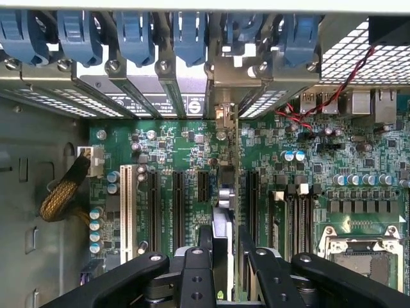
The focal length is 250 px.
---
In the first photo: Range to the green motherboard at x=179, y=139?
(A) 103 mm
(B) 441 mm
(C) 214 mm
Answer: (C)
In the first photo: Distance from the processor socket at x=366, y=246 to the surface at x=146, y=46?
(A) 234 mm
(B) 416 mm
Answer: (A)
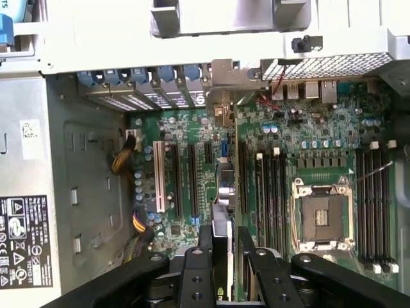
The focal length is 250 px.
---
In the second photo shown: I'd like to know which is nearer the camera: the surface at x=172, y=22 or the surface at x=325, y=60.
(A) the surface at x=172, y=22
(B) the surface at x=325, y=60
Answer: (B)
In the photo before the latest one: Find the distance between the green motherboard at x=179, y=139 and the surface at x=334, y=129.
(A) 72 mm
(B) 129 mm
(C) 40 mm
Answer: (B)
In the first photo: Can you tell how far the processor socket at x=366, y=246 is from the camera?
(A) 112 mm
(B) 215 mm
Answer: (B)
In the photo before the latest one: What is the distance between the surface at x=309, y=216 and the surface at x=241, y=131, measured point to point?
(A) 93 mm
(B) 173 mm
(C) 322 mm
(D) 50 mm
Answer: (A)
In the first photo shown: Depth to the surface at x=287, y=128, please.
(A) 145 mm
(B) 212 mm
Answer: (B)
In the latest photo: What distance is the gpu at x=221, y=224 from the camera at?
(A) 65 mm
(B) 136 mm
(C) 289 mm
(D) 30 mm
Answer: (B)
